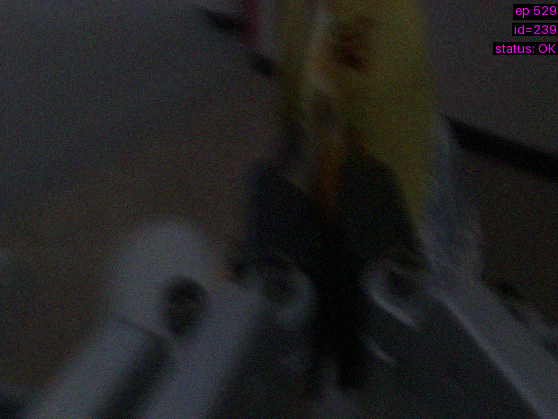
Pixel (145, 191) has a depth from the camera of 1.098 m.
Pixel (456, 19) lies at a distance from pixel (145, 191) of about 0.827 m.
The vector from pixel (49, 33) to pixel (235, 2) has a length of 0.776 m.
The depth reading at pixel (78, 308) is 0.854 m.
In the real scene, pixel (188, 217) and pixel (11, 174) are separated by 0.496 m, point to point.
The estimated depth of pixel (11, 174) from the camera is 1.163 m.
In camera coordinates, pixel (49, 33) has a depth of 1.871 m.
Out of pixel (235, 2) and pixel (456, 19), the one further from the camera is pixel (235, 2).
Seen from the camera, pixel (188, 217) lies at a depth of 1.035 m.
